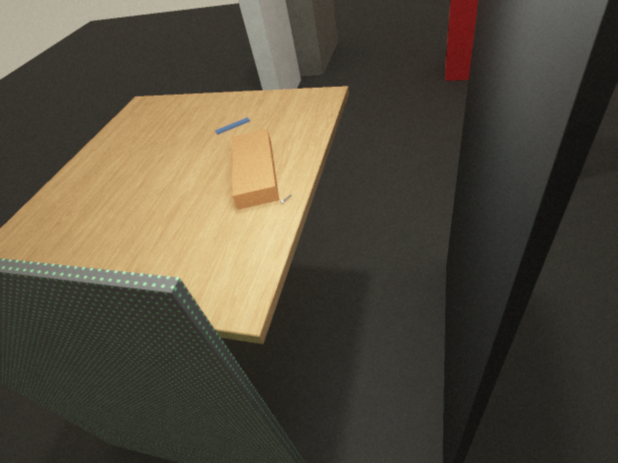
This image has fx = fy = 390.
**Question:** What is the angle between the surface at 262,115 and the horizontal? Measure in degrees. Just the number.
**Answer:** 0

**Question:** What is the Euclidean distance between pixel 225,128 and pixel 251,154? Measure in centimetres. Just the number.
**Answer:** 24.1

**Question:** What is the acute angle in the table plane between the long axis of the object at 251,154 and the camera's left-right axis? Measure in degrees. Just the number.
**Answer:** 82

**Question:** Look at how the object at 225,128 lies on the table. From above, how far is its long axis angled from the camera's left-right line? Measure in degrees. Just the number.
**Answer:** 26

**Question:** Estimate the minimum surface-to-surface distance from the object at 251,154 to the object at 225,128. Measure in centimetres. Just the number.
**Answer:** 11.7

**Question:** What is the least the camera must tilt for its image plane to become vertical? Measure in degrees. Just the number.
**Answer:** 45

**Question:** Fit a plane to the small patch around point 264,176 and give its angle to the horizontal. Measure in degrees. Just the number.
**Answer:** 0

